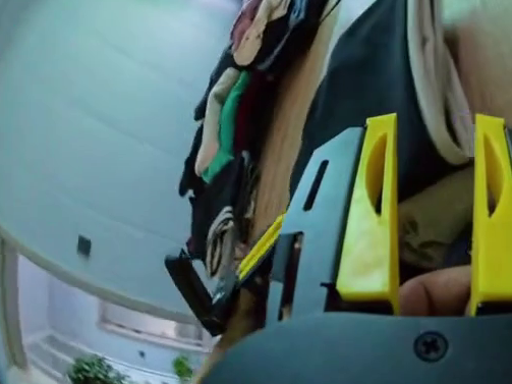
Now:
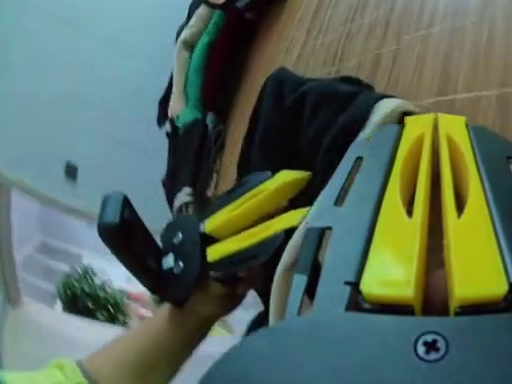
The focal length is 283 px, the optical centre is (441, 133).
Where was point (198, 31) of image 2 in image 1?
[228, 87]
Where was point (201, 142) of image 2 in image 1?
[237, 173]
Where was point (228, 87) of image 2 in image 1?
[257, 135]
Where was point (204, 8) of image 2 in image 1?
[230, 70]
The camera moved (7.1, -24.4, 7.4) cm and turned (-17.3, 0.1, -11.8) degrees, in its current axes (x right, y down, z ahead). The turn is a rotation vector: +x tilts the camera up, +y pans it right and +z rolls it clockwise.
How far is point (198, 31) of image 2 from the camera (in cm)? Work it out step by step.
In image 1: (228, 87)
Lens distortion: too large to triangulate
Depth by eye ≈ 68.9 cm
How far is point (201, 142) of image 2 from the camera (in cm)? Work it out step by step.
In image 1: (237, 173)
Lens distortion: too large to triangulate
Depth by eye ≈ 62.2 cm
